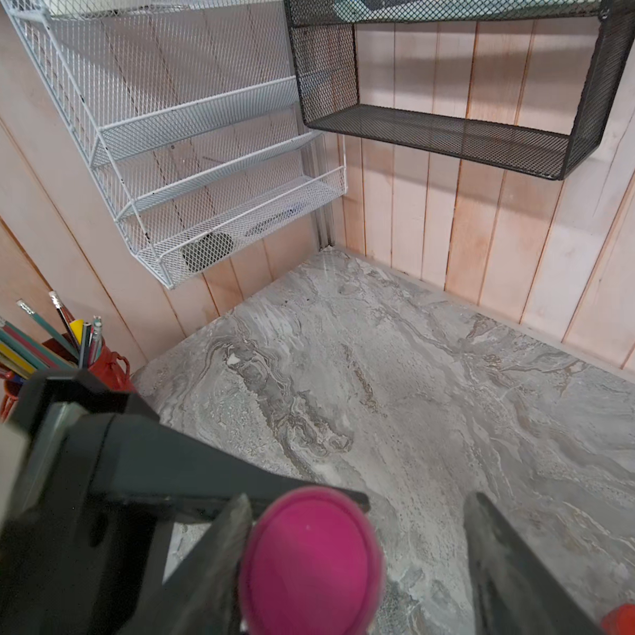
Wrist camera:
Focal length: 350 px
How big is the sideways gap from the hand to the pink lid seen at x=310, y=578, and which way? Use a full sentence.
For the fingers to line up with the pink lid seen at x=310, y=578, the hand should shift 1.3 centimeters to the left.
